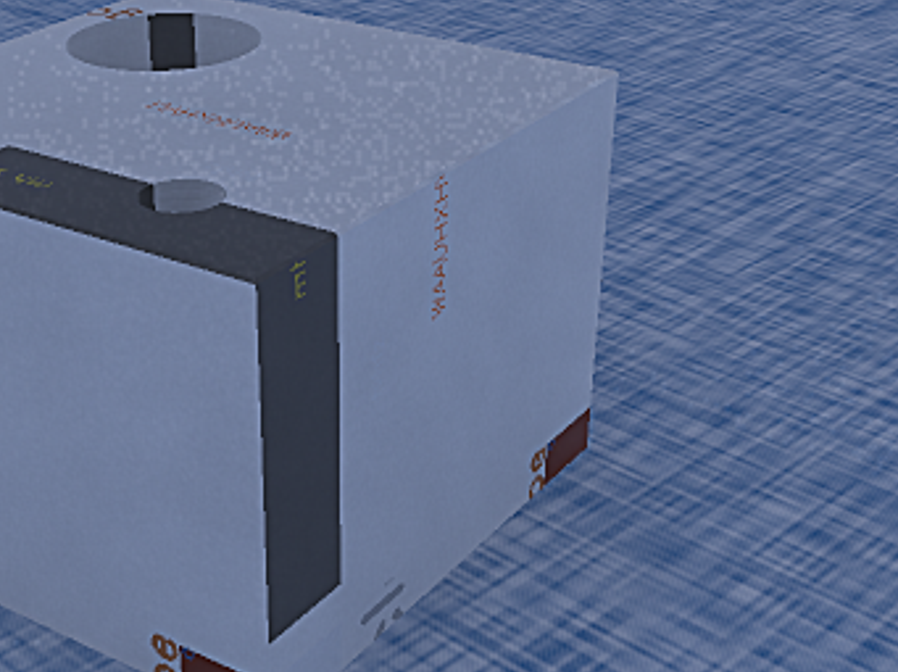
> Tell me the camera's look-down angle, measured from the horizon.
Around 27°
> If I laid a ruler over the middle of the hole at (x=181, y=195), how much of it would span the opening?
Around 11mm
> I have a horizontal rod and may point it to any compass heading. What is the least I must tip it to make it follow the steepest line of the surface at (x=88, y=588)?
Around 90°
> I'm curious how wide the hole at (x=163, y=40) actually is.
Around 32mm
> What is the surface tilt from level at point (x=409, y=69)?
Around 0°
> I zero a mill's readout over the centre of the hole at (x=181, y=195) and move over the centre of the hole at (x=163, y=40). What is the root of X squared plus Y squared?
Around 68mm
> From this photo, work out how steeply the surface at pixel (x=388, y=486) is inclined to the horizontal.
Around 90°
